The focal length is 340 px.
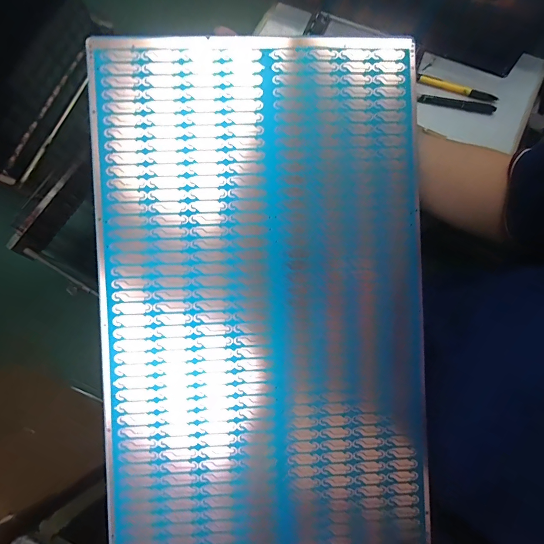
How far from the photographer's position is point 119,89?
33.6 centimetres

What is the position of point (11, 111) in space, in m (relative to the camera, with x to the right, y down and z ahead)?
(-0.647, -0.399, 0.904)

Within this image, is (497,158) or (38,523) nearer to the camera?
(497,158)

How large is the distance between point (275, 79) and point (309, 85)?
0.033 meters

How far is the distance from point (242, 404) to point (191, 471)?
0.077m

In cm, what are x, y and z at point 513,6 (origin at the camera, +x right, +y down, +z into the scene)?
(37.7, -41.2, 53.6)

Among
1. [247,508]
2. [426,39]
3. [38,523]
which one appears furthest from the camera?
[426,39]

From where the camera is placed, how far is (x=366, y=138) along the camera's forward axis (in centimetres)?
33.4

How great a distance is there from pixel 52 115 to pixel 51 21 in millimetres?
217

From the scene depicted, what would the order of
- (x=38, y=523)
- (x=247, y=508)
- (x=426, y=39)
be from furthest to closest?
(x=426, y=39)
(x=38, y=523)
(x=247, y=508)

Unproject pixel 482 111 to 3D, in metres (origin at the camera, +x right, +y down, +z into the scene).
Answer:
(0.337, -0.255, 0.545)

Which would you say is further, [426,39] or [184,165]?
[426,39]

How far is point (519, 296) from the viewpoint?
282 mm

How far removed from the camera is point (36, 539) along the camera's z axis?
1.378 ft

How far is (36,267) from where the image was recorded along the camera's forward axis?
888 mm

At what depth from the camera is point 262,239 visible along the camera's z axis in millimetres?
334

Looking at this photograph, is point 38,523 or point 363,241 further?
point 38,523

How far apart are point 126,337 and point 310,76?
0.305m

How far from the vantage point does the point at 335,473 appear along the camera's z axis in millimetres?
323

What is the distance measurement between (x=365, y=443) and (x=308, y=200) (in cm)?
24.4

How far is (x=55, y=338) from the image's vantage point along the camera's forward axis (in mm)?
831

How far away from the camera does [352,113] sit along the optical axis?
33.4 centimetres

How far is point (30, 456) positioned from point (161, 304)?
441 millimetres
